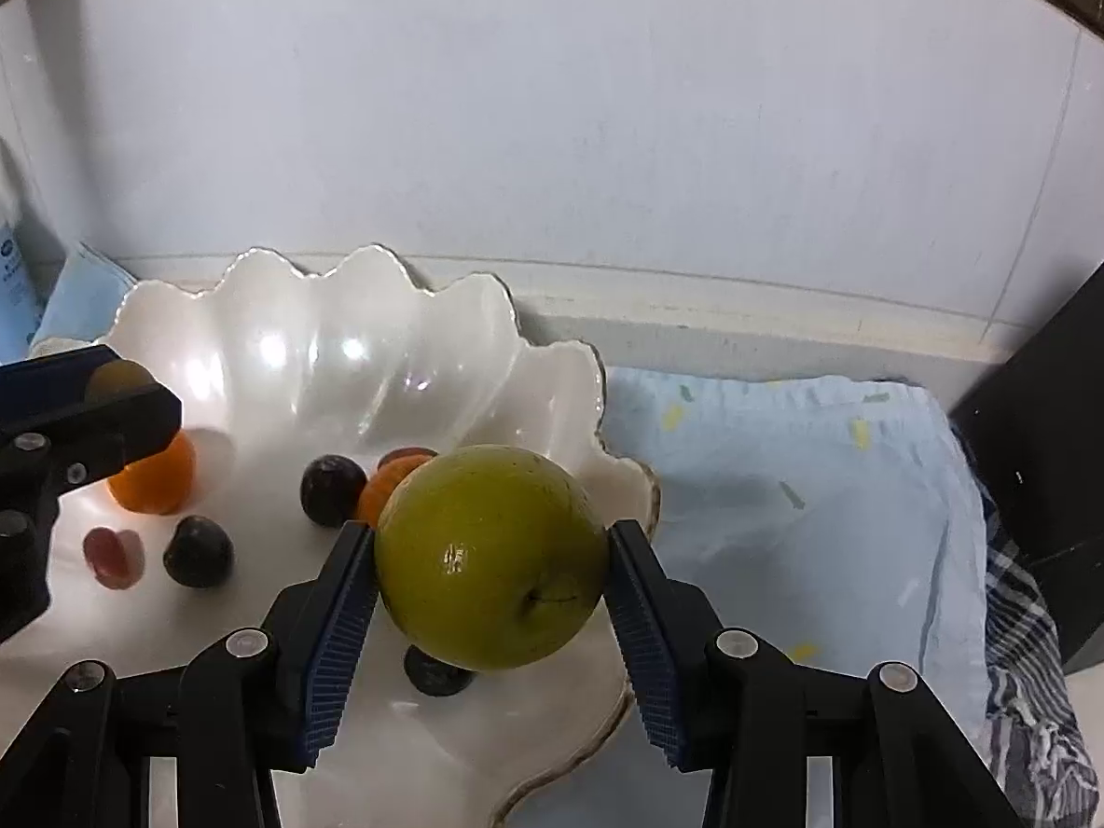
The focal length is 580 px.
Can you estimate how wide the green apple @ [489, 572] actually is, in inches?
~1.8 inches.
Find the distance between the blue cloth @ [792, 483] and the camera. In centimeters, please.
~22.4 centimeters.
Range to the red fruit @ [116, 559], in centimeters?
~19.4 centimeters.
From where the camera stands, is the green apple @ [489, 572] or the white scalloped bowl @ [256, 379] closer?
The green apple.
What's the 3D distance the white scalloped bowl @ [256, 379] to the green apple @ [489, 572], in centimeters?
~21.2 centimeters.
